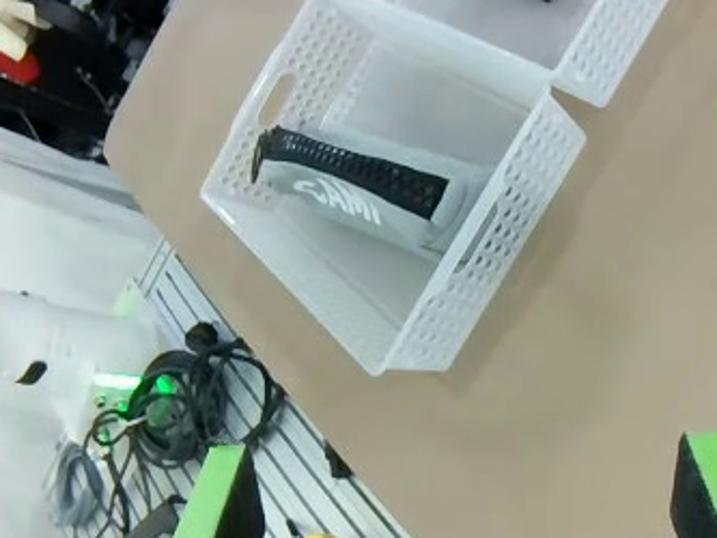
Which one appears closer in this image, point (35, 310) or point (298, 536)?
point (298, 536)

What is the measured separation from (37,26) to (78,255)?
24.45 inches

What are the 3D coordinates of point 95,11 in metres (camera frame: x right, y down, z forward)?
(-1.142, -1.074, 3.096)

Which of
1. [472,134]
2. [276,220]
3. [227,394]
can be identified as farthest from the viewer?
[227,394]

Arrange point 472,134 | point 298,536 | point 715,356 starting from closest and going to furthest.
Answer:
point 715,356, point 472,134, point 298,536

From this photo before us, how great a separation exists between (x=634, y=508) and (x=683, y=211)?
0.597ft

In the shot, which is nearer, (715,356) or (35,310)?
(715,356)

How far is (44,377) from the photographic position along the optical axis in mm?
951

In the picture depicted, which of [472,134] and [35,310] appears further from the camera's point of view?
[35,310]

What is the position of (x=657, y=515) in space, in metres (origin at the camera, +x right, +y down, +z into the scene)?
(0.168, 0.144, 0.411)

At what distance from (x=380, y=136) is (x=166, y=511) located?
53.7 cm

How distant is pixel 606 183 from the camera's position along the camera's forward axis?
49.1 centimetres

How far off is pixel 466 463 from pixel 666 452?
0.14 meters

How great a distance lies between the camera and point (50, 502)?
1.17m

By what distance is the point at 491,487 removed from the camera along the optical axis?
1.624ft

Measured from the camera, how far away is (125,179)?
37.85 inches

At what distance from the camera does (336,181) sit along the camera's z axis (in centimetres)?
54.5

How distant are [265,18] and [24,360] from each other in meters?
0.50

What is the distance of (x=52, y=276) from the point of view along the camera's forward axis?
201.1cm

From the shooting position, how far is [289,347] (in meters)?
0.67

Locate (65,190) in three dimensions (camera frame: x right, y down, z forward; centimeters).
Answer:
(-82.9, -21.3, 209.9)

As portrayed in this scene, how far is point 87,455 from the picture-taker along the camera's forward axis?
1.09m

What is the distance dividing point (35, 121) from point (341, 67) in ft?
7.59
